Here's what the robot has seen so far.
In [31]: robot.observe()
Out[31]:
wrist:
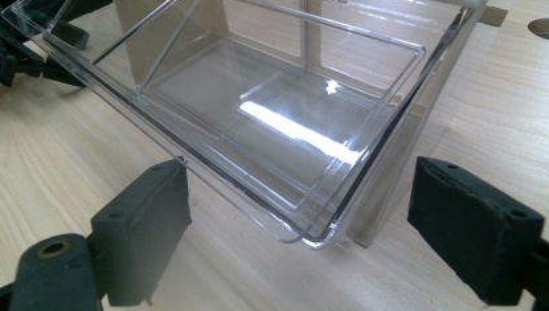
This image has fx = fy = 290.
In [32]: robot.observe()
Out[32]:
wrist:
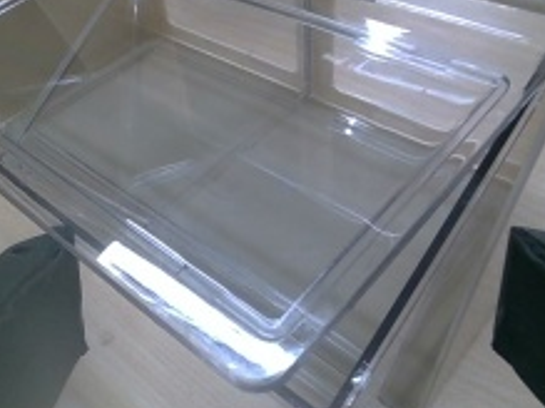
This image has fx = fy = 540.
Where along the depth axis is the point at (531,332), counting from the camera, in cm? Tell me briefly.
It's 9.1cm away.

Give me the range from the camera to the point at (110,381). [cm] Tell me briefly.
Its depth is about 19.8cm.

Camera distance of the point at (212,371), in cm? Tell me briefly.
It's about 19.9cm away.

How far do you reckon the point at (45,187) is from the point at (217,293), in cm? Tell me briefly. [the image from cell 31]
17.5cm or so.

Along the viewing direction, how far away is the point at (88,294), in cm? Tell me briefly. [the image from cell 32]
Roughly 22.6cm.

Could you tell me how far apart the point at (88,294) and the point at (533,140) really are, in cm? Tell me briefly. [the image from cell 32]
Somewhere around 18.0cm.

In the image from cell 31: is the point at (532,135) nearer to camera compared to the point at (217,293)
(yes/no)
no

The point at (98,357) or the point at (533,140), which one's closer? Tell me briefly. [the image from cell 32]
Pretty sure it's the point at (533,140).

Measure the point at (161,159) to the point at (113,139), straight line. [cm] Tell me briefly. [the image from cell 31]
About 5.9cm apart.

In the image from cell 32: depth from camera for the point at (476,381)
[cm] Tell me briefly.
Roughly 19.0cm.

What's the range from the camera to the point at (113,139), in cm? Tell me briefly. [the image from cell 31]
Around 25.9cm.

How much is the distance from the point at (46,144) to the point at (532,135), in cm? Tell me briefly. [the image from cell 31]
Straight line: 40.6cm.

